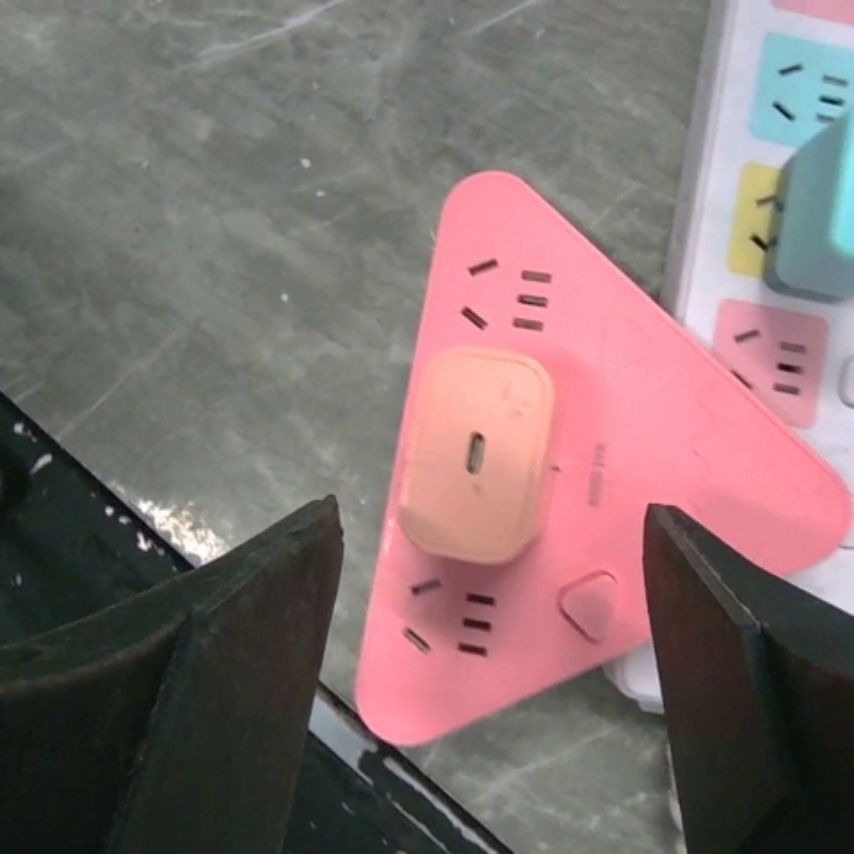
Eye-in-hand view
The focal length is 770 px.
If a reach ended at the peach plug instead of the pink triangular adapter, which way must the arm go to fix it, left or right?
right
Reading the photo left to right like a line of English text, do you come to the pink triangular adapter after or before the photo's centre?
after
